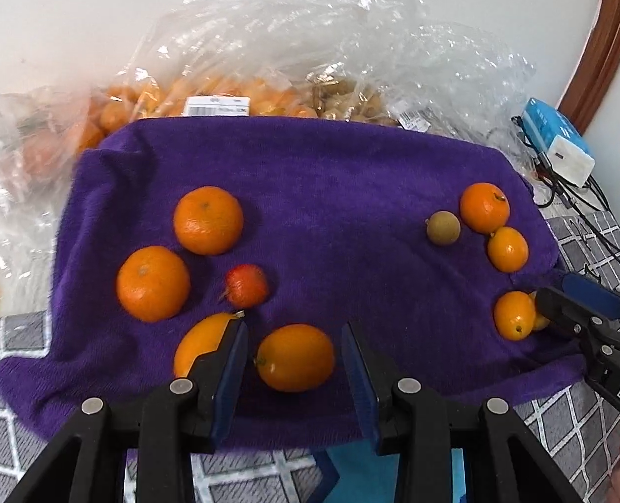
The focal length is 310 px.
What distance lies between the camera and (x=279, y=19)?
0.734 feet

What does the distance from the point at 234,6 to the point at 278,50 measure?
6.3cm

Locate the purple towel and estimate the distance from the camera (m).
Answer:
(324,185), 0.222 m

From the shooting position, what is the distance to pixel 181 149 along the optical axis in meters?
0.203

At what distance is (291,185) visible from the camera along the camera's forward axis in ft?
0.713

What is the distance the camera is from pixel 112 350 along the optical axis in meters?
0.123

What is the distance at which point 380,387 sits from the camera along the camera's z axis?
0.255ft

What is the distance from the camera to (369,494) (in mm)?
117

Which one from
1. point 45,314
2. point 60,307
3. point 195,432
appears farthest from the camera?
point 45,314

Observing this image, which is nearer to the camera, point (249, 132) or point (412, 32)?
point (249, 132)

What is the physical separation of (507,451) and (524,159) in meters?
0.389

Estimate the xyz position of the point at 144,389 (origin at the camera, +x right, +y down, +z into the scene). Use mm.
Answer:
(-80, 68, 122)

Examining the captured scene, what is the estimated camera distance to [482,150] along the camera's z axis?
23.8 cm

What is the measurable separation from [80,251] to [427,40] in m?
0.351

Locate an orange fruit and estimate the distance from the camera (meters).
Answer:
[296,356], 0.123 meters

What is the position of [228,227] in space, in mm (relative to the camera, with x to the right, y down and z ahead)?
(-45, -13, 164)

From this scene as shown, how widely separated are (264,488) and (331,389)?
6.3 cm

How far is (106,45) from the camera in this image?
8.43 inches

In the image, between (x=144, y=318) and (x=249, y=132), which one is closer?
(x=144, y=318)
